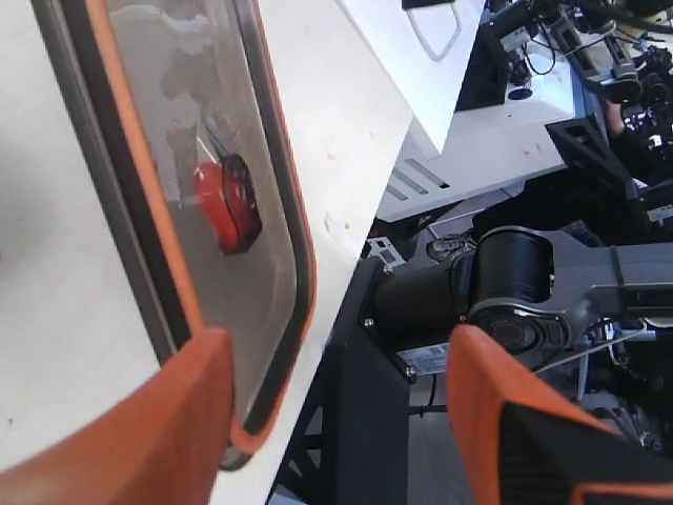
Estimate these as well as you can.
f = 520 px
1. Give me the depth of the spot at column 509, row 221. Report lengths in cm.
199.2cm
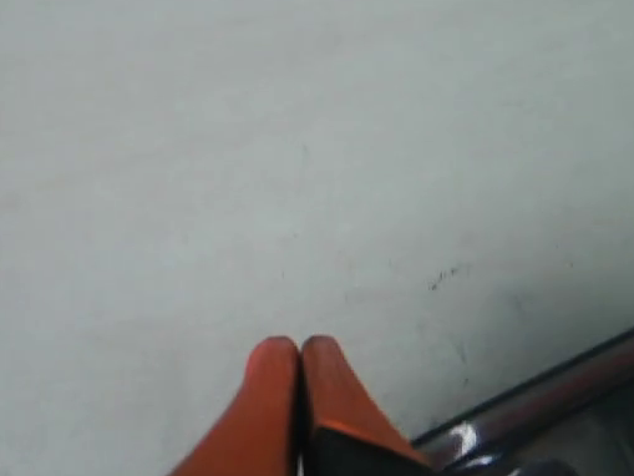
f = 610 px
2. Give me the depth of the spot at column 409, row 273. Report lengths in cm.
22.9cm
